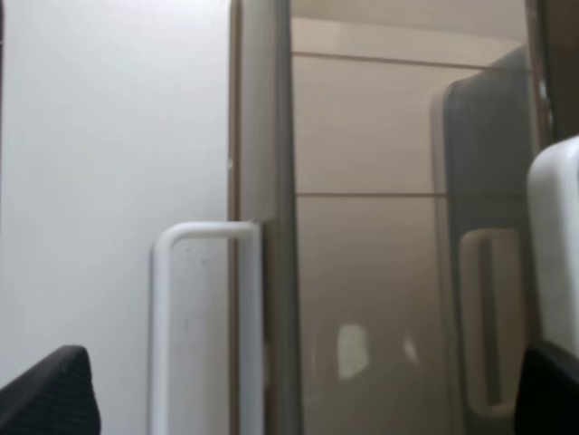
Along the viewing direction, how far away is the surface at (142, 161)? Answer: Roughly 32.2 cm from the viewpoint.
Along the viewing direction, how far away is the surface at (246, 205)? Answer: Roughly 20.1 cm from the viewpoint.
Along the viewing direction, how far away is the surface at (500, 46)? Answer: Roughly 30.4 cm from the viewpoint.
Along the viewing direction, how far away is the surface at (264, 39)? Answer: Roughly 18.6 cm from the viewpoint.
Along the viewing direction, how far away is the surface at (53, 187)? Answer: Roughly 30.7 cm from the viewpoint.
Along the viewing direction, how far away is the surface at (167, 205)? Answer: Roughly 32.4 cm from the viewpoint.
